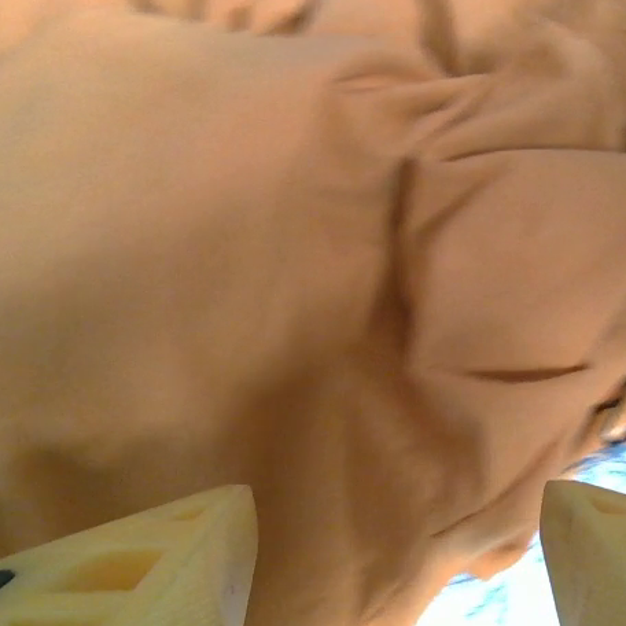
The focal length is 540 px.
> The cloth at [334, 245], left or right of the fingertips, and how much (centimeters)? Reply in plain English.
The lateral offset of the cloth at [334, 245] from the gripper fingertips is 2.0 cm left.
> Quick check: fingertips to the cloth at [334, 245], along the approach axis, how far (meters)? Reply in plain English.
Depth-wise, along the approach, the cloth at [334, 245] lies in front of the fingers by 0.096 m.
